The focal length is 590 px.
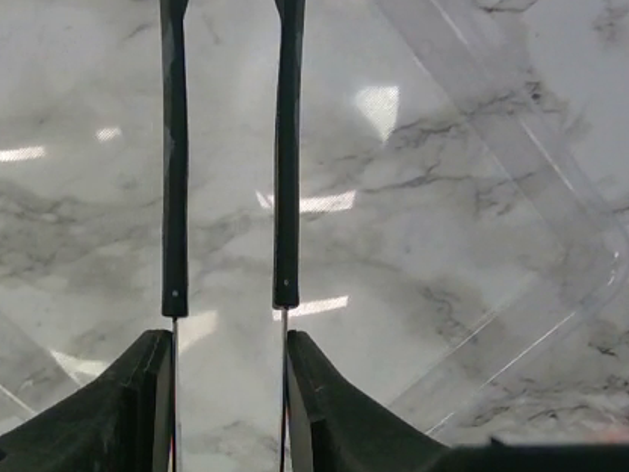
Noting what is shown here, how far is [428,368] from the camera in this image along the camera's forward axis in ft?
0.93

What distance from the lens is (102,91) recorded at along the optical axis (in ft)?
0.77

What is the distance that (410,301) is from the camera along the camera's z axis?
0.905 ft

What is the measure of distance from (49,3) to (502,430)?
0.921ft

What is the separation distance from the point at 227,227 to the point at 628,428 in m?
0.23

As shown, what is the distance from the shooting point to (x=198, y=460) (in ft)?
0.91

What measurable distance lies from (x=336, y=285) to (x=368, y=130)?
69mm

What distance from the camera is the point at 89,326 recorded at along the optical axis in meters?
0.25

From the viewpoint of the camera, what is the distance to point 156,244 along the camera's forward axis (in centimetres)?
25.1

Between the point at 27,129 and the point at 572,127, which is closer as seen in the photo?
the point at 27,129

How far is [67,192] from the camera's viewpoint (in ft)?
0.79

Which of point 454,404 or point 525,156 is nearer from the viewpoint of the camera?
point 525,156

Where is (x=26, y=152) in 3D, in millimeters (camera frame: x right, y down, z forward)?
(-118, -35, 234)

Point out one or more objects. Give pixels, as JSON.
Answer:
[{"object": "clear plastic tray", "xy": [492, 201]}]

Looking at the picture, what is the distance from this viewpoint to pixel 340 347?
27.5 cm

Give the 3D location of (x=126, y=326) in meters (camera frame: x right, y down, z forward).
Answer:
(-0.084, 0.040, 0.257)

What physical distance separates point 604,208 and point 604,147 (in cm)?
2.7

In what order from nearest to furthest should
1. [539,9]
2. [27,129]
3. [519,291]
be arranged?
[27,129], [539,9], [519,291]
